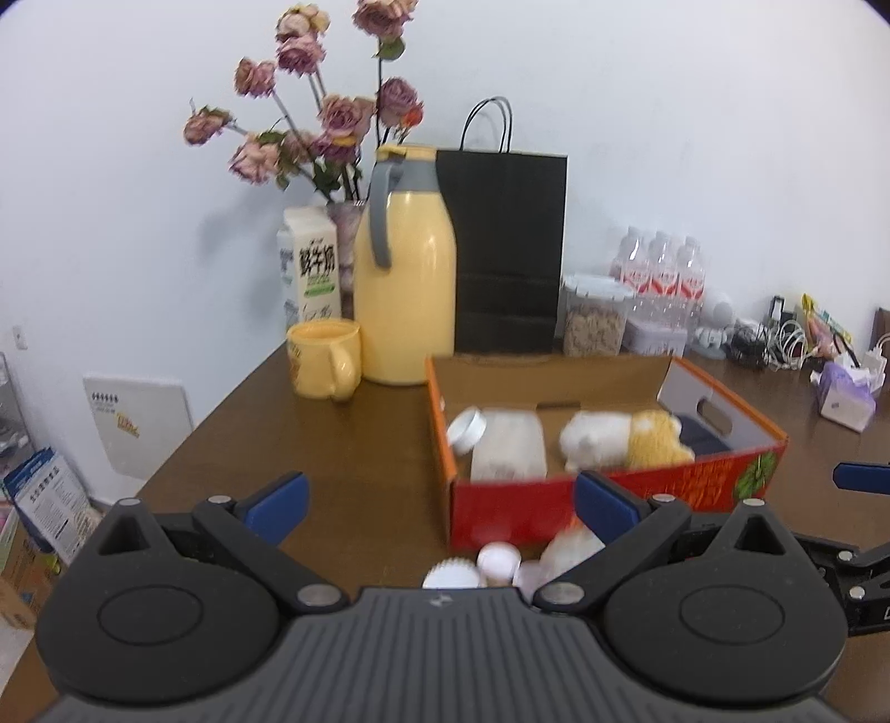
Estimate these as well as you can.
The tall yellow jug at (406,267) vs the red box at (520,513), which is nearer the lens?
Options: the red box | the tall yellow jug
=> the red box
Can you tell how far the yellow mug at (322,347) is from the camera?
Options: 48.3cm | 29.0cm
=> 48.3cm
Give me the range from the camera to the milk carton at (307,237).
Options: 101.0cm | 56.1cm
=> 56.1cm
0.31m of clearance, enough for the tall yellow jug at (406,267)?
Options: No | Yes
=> Yes
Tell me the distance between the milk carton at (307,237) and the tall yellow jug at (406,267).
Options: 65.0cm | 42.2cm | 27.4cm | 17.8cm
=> 17.8cm
